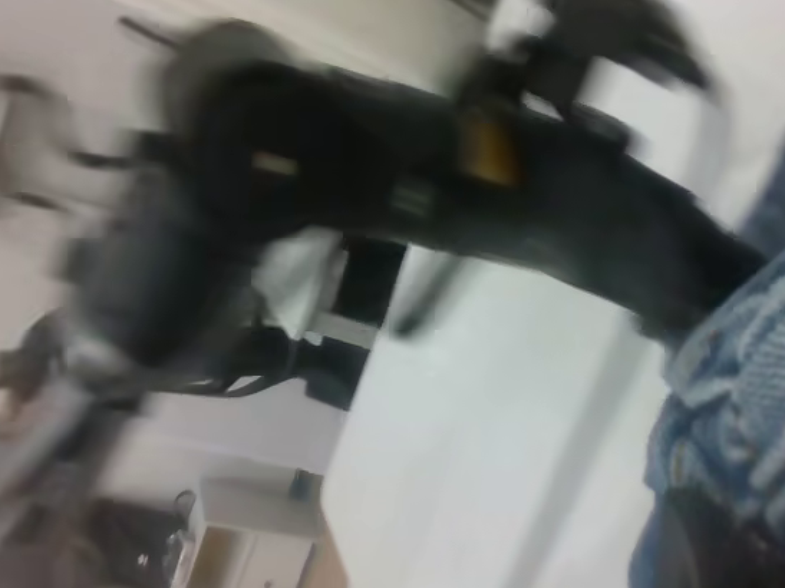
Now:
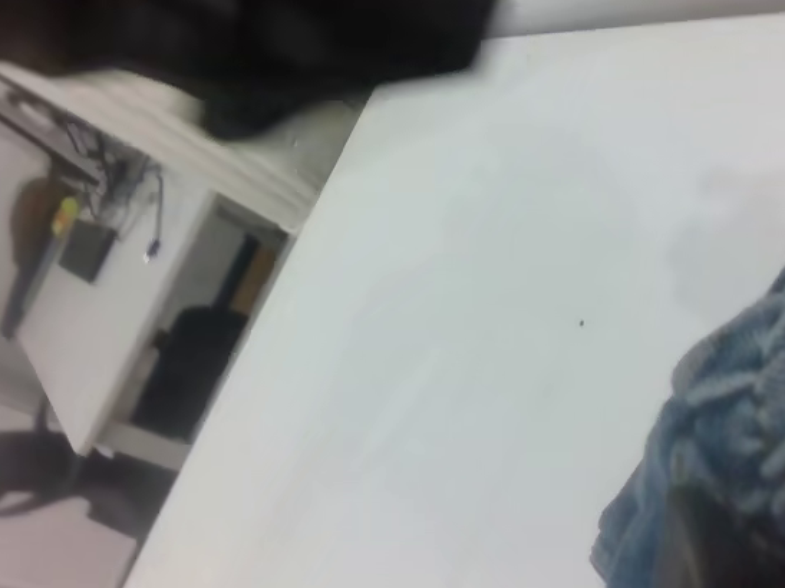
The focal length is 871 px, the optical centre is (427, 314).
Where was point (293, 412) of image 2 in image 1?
[466, 289]
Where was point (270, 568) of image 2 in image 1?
[457, 407]
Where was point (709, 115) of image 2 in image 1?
[777, 19]
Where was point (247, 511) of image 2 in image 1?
[437, 367]
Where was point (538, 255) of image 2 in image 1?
[647, 147]
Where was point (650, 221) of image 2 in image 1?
[730, 113]
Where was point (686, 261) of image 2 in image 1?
[754, 145]
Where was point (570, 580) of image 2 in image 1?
[664, 391]
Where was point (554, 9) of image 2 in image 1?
out of view
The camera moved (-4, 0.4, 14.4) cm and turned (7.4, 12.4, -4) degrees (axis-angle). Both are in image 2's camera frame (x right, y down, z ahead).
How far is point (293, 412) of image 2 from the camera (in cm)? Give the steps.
Same point in image 1: (466, 289)
Lens distortion: small
With the camera's turn undone = (466, 289) rotated by (-7.4, -12.4, 4) degrees = (273, 399)
Disparity in x = 273 - 293 = -20 px
Pixels from centre = 273 - 427 = -154 px
Depth = (focal length * move right - pixels from centre * move ahead) / disparity = (871 * (-4) - (-154) * 14.4) / (-20) = (-3484 - (-2217.6)) / (-20) = -1266.4 / (-20) = 63.3 cm
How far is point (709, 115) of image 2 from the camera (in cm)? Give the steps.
Same point in image 1: (777, 19)
Lens distortion: small
With the camera's turn undone = (777, 19) rotated by (-7.4, -12.4, 4) degrees = (579, 170)
Disparity in x = 579 - 709 = -130 px
Pixels from centre = 579 - 427 = 152 px
Depth = (focal length * move right - pixels from centre * move ahead) / disparity = (871 * (-4) - 152 * 14.4) / (-130) = (-3484 - 2188.8) / (-130) = -5672.8 / (-130) = 43.6 cm
